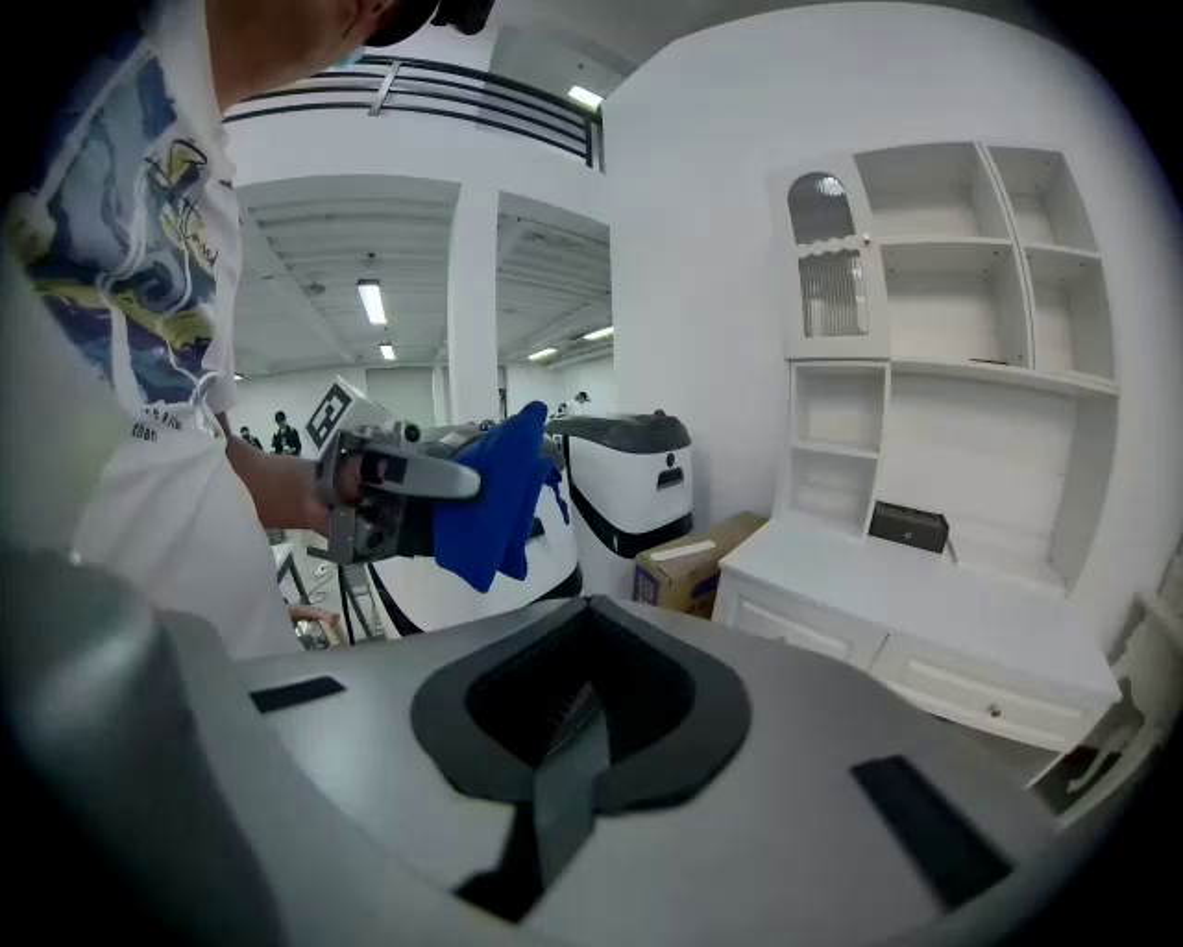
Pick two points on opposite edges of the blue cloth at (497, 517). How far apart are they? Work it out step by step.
Real size ≈ 10.9 cm
Edge pixels: (481, 437), (509, 577)
Size in pixels = √((509 − 481)² + (577 − 437)²) = 143 px
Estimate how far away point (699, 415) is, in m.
1.29
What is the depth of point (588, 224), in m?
1.50
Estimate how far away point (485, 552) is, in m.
0.18
